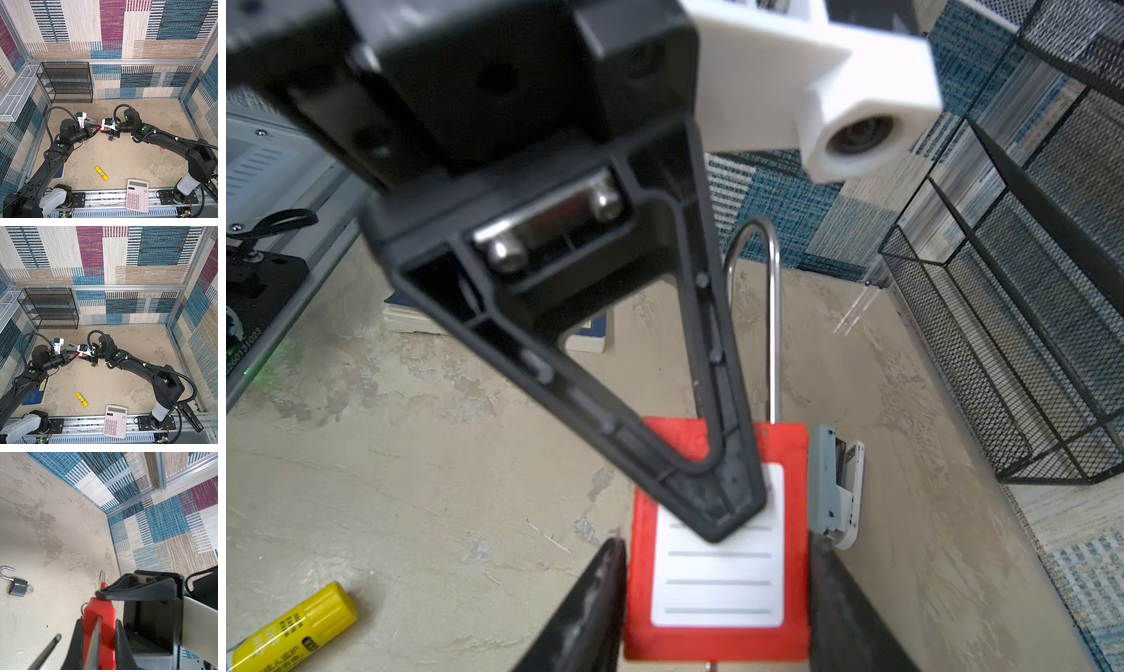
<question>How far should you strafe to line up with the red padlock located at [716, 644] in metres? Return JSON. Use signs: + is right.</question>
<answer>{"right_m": 0.001}</answer>
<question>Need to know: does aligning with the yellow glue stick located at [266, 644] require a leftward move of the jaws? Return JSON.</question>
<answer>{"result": true}</answer>
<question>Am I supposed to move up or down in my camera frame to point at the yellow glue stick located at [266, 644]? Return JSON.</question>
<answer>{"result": "down"}</answer>
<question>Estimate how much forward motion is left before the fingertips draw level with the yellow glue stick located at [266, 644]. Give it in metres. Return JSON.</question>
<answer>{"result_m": 0.055}</answer>
